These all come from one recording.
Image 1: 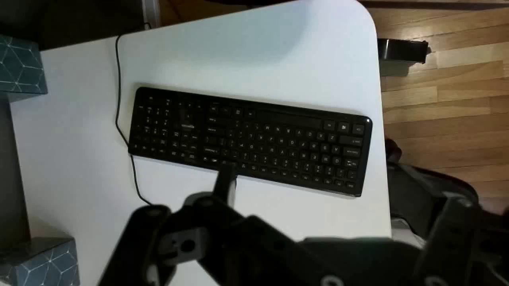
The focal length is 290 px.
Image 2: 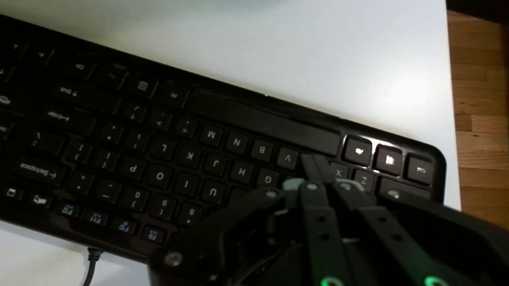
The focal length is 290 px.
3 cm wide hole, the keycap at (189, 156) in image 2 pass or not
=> yes
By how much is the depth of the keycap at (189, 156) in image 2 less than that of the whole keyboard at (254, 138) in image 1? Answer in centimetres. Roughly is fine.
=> 32 cm
